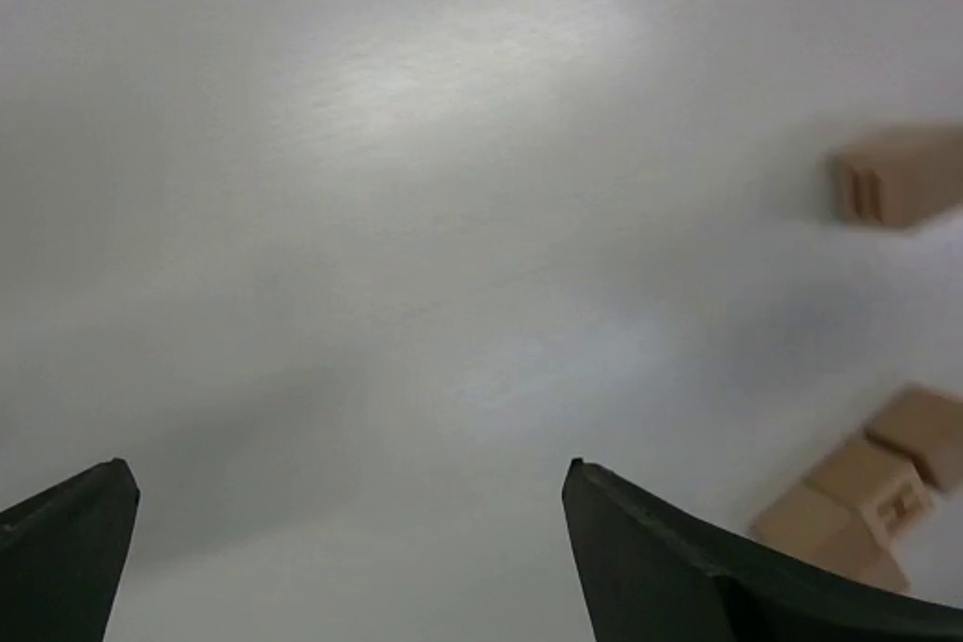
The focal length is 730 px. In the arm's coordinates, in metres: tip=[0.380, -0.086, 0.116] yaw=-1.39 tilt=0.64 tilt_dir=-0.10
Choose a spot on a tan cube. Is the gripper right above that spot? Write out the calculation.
Tan cube: pixel (862, 476)
Going straight down, the gripper lands at: (295, 365)
Error right in the image ~ 0.234 m
Error up in the image ~ -0.059 m
Image right, in the arm's axes = (cos(yaw), sin(yaw)) = (cos(-1.39), sin(-1.39)) = (0.180, -0.984)
Image up, in the arm's axes = (-sin(yaw), cos(yaw)) = (0.984, 0.180)
Move = error right * image right + error up * image up = 0.234 * (0.180, -0.984) + (-0.059) * (0.984, 0.180) = (-0.016, -0.241) m
Goal = tip + move = (0.380, -0.086) + (-0.016, -0.241) = (0.364, -0.327) m
Length of the move = sqrt((-0.016)**2 + (-0.241)**2) = 0.242 m
Lined up (within 0.02 m)? 0.242 >= 0.02, so no
